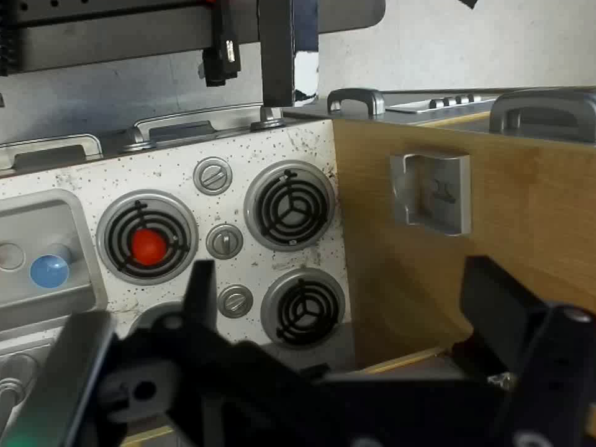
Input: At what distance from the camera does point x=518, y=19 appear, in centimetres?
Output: The depth of point x=518, y=19 is 131.6 centimetres.
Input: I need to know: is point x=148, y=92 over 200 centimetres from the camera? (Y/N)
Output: N
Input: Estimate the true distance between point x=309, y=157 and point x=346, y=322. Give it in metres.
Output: Point x=309, y=157 and point x=346, y=322 are 0.260 metres apart.
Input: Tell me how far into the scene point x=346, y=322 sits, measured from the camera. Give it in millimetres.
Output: From where the picture was taken, point x=346, y=322 is about 704 millimetres away.
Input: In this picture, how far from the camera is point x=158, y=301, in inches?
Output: The distance from the camera to point x=158, y=301 is 24.4 inches.
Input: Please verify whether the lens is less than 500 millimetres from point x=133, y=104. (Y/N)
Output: N
